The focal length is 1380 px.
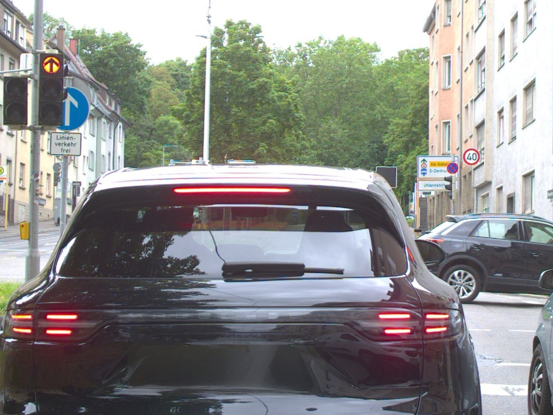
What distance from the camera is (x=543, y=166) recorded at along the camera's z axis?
4098 centimetres

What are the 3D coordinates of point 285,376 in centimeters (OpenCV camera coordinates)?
(3, 59, 486)

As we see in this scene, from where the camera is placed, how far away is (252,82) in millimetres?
60897

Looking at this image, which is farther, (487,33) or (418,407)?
(487,33)

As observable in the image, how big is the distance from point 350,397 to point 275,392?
10.4 inches

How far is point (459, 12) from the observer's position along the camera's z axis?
6495 centimetres

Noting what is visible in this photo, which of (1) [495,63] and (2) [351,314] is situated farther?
(1) [495,63]

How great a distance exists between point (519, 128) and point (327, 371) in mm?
42087

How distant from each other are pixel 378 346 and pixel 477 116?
55084 millimetres

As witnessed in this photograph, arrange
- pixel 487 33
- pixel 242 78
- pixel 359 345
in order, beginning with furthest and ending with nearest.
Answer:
pixel 242 78
pixel 487 33
pixel 359 345

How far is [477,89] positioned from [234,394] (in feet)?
181

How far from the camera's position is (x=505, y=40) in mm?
50193

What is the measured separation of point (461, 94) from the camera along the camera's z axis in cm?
6432

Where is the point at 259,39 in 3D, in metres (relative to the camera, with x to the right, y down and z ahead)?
(-0.78, -7.61, 63.02)

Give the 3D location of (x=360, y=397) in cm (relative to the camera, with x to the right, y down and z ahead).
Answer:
(30, 66, 486)

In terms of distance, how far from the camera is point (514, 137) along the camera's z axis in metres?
48.8

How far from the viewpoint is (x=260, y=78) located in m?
61.4

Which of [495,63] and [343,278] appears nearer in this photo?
[343,278]

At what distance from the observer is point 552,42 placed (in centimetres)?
3965

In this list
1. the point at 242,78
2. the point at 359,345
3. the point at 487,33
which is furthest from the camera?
the point at 242,78

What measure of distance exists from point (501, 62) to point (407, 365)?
46.2 m

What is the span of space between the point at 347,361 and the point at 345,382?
100 millimetres

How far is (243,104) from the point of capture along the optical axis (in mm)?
61647
